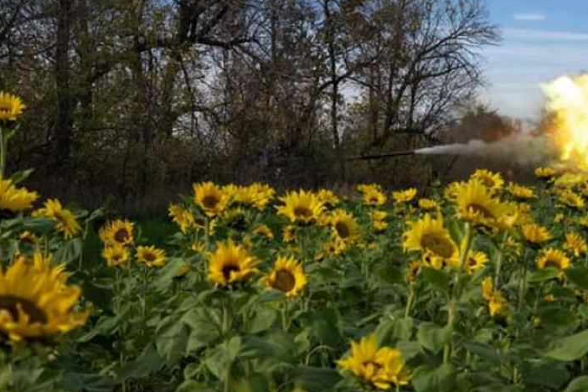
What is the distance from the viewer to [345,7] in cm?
2641

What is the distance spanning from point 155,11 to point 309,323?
1761 centimetres

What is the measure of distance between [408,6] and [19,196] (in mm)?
28384

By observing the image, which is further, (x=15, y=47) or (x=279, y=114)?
(x=279, y=114)

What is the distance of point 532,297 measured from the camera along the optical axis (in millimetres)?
4236

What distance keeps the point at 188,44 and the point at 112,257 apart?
49.7 ft

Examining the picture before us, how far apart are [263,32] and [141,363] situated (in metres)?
20.4

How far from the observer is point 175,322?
8.96ft

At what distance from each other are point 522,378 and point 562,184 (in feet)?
18.4

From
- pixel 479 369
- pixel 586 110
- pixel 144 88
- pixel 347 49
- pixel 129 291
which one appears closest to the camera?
pixel 479 369

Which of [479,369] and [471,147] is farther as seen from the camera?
[471,147]

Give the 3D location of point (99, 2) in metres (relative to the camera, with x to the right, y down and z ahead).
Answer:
(-3.76, -3.74, 16.50)

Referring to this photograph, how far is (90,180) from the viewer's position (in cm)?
1597

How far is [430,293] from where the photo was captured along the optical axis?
3590mm

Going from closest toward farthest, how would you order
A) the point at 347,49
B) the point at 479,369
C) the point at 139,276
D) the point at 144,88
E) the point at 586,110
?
the point at 479,369 → the point at 139,276 → the point at 586,110 → the point at 144,88 → the point at 347,49

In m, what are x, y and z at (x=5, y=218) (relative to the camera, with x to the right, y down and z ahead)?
(-1.02, 0.08, 3.00)

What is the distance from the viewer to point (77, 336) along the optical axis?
3.48 metres

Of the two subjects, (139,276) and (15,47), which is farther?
(15,47)

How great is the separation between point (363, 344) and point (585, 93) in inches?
411

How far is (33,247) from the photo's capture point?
4386 millimetres

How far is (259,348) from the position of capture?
217 centimetres

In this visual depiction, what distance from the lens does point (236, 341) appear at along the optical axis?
2.14 meters

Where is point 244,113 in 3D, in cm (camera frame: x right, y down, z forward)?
(-121, -203, 2045)
